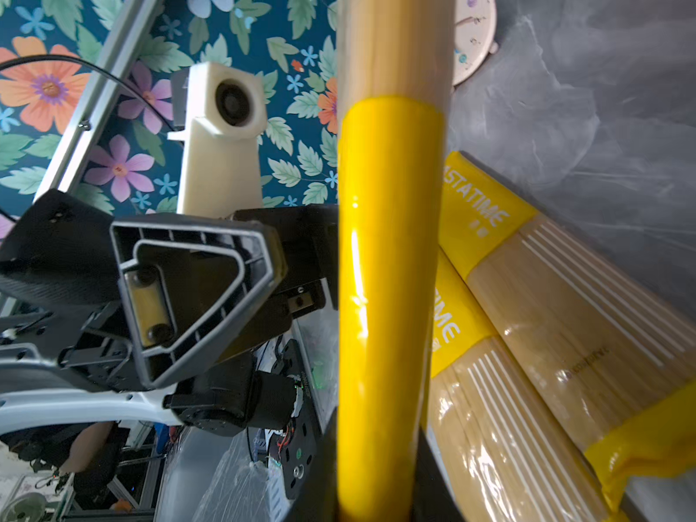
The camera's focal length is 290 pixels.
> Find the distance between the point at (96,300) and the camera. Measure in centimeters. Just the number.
20.0
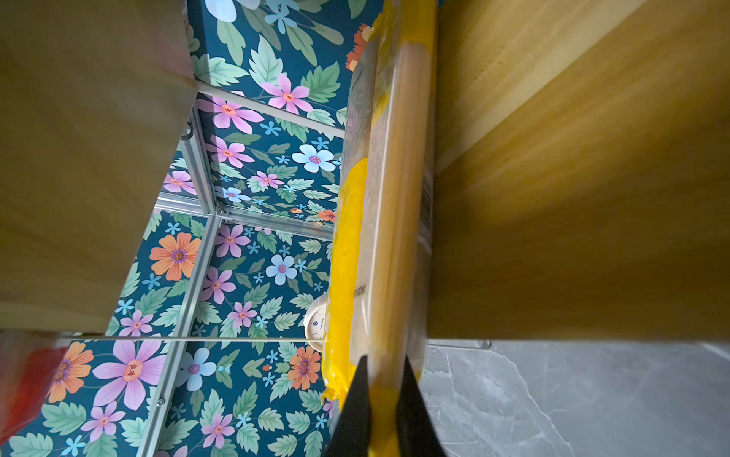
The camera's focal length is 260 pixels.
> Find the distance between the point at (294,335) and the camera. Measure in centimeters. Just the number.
75.7
